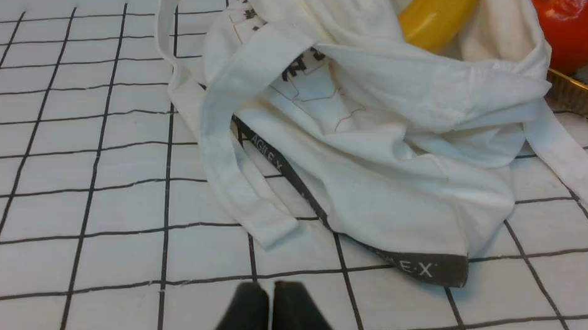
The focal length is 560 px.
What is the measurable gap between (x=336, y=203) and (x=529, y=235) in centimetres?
10.9

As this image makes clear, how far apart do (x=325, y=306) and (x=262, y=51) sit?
132mm

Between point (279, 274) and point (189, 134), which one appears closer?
point (279, 274)

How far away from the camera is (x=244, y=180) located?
33.5 cm

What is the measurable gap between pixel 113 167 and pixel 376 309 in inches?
7.48

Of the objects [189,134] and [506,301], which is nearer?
[506,301]

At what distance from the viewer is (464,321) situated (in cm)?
27.8

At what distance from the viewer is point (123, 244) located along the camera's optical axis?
0.312 m

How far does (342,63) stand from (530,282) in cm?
14.9

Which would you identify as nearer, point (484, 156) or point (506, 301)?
point (506, 301)

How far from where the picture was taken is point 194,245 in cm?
31.1

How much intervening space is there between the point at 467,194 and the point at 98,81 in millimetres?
286

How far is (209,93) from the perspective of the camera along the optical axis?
30.6cm

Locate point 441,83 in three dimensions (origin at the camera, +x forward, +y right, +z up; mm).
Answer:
(301, 76, 43)

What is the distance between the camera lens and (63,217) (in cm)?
32.8

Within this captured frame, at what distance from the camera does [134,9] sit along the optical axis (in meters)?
0.536

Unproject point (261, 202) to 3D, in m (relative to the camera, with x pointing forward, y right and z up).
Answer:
(0.327, -0.019, -0.022)

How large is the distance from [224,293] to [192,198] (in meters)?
0.074

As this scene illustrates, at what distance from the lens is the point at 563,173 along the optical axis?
0.364m

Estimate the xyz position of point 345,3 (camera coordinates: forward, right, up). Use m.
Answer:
(0.295, 0.026, 0.083)

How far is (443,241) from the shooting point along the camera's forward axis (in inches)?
11.84
